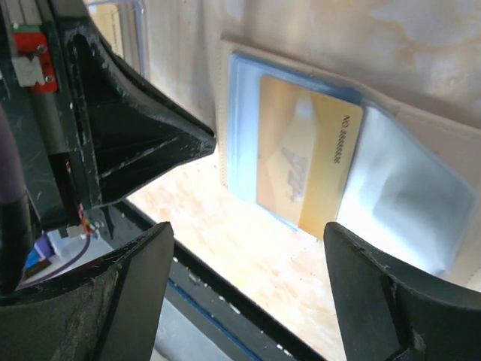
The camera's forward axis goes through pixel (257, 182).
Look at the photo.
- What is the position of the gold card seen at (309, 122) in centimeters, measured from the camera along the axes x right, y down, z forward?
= (2.6, -3.0, 16.0)
